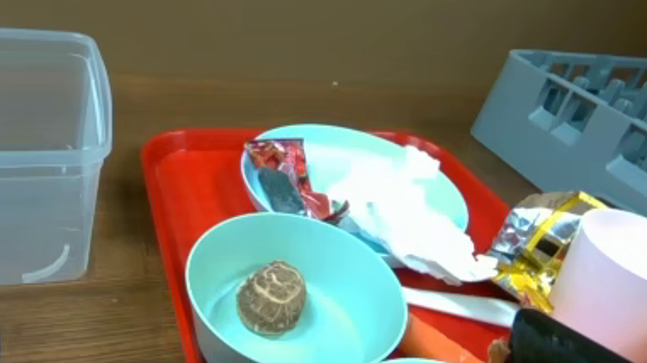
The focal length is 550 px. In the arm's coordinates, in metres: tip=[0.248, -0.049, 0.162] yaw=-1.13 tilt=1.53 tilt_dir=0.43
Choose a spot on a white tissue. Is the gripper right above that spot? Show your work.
White tissue: pixel (391, 216)
Going straight down, the gripper lands: below the picture
Error right in the picture ~ 0.117 m
Error up in the picture ~ 0.223 m
Picture right, in the arm's axes = (cos(yaw), sin(yaw)) = (cos(-1.13), sin(-1.13)) = (0.427, -0.904)
Picture up, in the arm's axes = (-sin(yaw), cos(yaw)) = (0.904, 0.427)
Move = error right * picture right + error up * picture up = 0.117 * (0.427, -0.904) + 0.223 * (0.904, 0.427) = (0.252, -0.011) m
Target = tip + move = (0.248, -0.049) + (0.252, -0.011) = (0.500, -0.060) m
Distance to move = sqrt(0.252**2 + (-0.011)**2) = 0.252 m
Lined up (within 0.02 m)? 0.252 >= 0.02, so no
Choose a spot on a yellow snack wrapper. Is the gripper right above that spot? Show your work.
Yellow snack wrapper: pixel (539, 228)
Going straight down, the gripper lands: below the picture
Error right in the picture ~ 0.222 m
Error up in the picture ~ 0.228 m
Picture right, in the arm's axes = (cos(yaw), sin(yaw)) = (cos(-1.13), sin(-1.13)) = (0.427, -0.904)
Picture up, in the arm's axes = (-sin(yaw), cos(yaw)) = (0.904, 0.427)
Move = error right * picture right + error up * picture up = 0.222 * (0.427, -0.904) + 0.228 * (0.904, 0.427) = (0.301, -0.103) m
Target = tip + move = (0.248, -0.049) + (0.301, -0.103) = (0.549, -0.152) m
Distance to move = sqrt(0.301**2 + (-0.103)**2) = 0.318 m
Lined up (within 0.02 m)? 0.318 >= 0.02, so no
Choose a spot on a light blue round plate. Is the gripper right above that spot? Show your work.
Light blue round plate: pixel (328, 139)
Going straight down, the gripper lands: below the picture
Error right in the picture ~ 0.107 m
Error up in the picture ~ 0.388 m
Picture right, in the arm's axes = (cos(yaw), sin(yaw)) = (cos(-1.13), sin(-1.13)) = (0.427, -0.904)
Picture up, in the arm's axes = (-sin(yaw), cos(yaw)) = (0.904, 0.427)
Move = error right * picture right + error up * picture up = 0.107 * (0.427, -0.904) + 0.388 * (0.904, 0.427) = (0.396, 0.069) m
Target = tip + move = (0.248, -0.049) + (0.396, 0.069) = (0.644, 0.020) m
Distance to move = sqrt(0.396**2 + 0.069**2) = 0.402 m
Lined up (within 0.02 m)? 0.402 >= 0.02, so no
